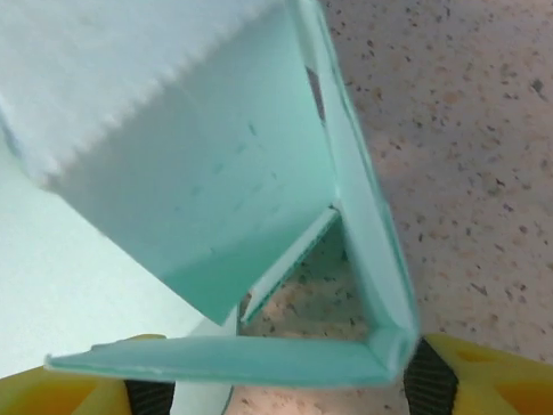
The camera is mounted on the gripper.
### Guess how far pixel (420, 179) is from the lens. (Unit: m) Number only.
0.145

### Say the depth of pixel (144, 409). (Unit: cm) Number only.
7.8

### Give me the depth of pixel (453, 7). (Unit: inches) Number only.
6.0

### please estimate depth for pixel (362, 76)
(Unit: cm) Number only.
15.5

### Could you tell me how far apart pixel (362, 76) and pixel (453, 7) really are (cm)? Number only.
4.0

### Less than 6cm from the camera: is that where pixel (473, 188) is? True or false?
False

